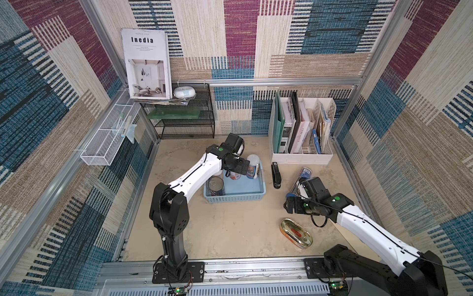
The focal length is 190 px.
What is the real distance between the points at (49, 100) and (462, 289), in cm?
137.6
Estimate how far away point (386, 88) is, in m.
0.828
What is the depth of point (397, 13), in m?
0.737
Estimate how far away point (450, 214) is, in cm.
59.1
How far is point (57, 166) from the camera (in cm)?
58.8
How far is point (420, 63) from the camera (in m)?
0.671
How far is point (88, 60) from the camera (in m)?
0.718
